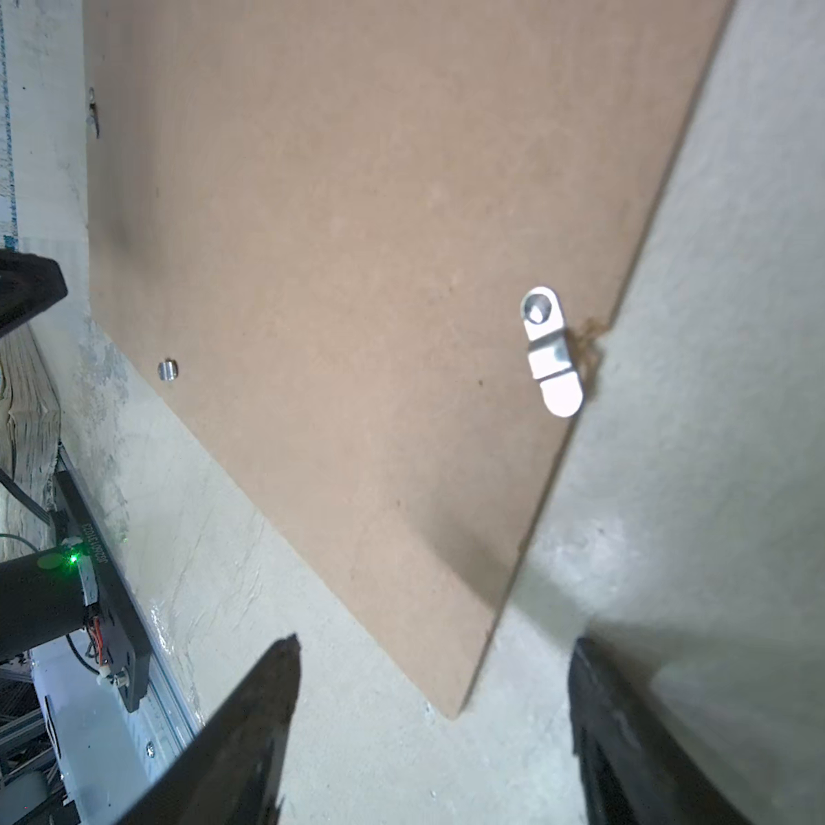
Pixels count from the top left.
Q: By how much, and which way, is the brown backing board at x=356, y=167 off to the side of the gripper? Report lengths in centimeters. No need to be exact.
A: 2 centimeters left.
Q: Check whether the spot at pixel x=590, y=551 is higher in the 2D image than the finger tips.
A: Yes.
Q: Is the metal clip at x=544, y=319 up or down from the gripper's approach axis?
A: Up.
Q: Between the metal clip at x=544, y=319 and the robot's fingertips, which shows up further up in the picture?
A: The metal clip at x=544, y=319.
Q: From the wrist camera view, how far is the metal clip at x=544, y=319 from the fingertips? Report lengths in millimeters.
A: Roughly 70 millimeters.
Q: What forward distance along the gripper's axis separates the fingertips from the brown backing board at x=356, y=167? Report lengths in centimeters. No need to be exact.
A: Roughly 7 centimeters.
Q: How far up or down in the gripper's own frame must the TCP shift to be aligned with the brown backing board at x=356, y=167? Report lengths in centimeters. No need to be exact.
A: 9 centimeters up.
